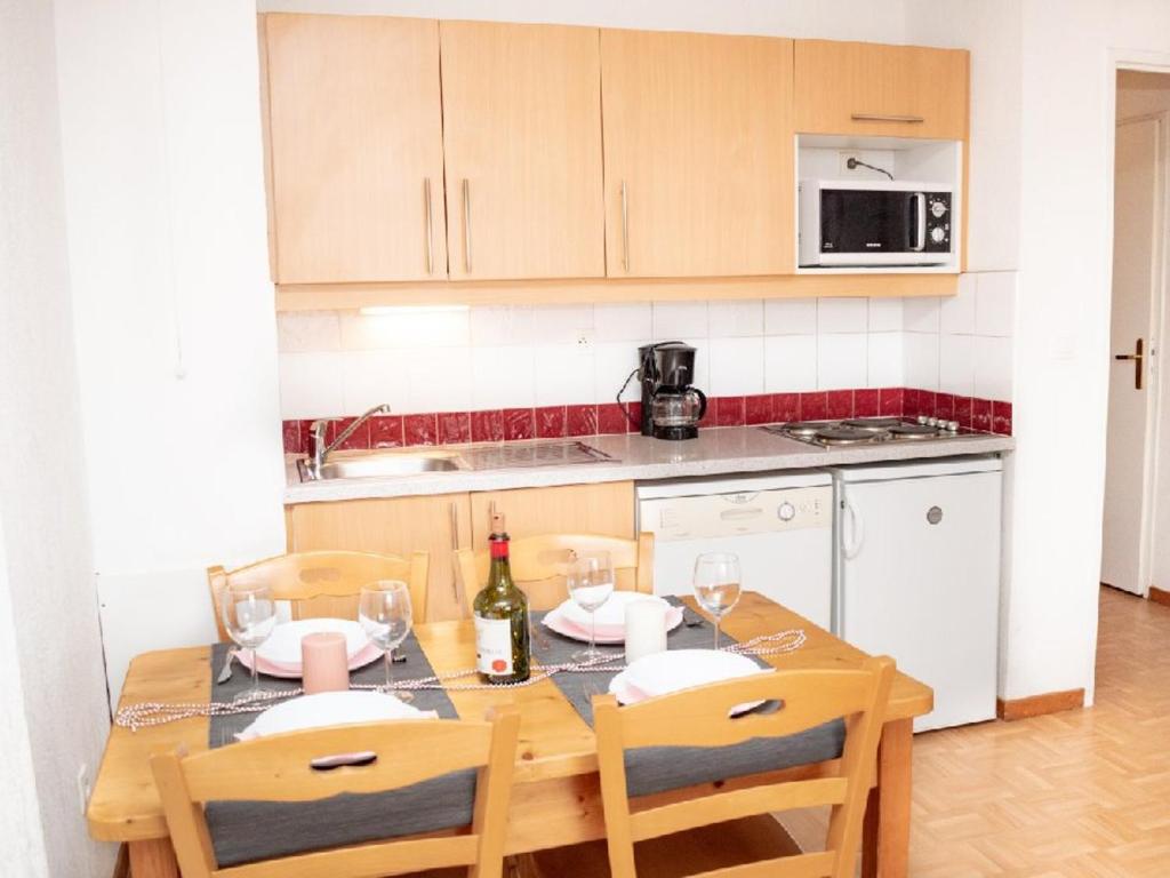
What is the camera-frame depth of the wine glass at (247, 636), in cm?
165.5
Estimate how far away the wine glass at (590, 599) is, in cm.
177.9
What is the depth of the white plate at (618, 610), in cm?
195.8
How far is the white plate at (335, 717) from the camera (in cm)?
151.7
